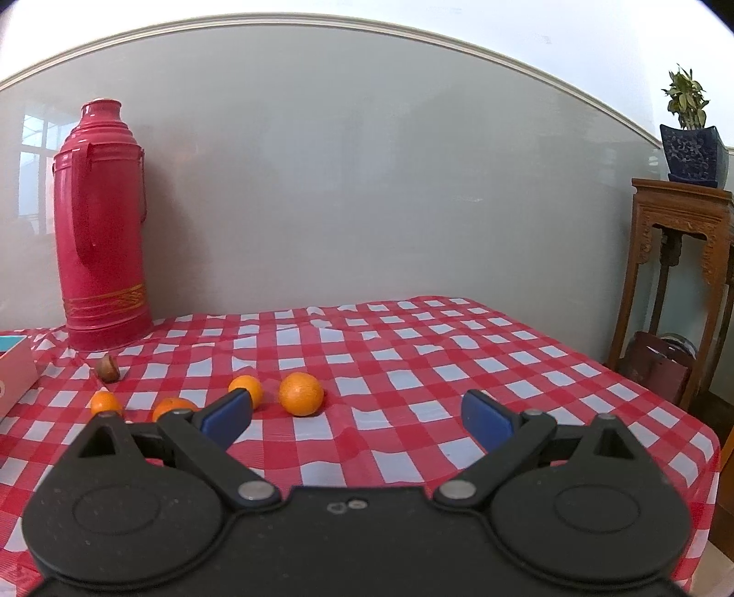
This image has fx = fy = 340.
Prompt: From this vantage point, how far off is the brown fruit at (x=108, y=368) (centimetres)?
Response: 30.1 centimetres

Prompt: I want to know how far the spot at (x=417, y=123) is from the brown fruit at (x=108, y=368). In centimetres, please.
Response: 62.7 centimetres

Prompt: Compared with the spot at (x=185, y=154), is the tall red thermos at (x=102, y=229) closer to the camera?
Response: Yep

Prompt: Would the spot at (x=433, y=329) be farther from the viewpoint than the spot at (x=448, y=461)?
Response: Yep

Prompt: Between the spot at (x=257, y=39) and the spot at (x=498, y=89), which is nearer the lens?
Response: The spot at (x=257, y=39)

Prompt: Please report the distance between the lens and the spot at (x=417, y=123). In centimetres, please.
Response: 56.7 centimetres

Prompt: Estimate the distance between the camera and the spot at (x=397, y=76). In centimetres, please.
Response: 53.1 centimetres

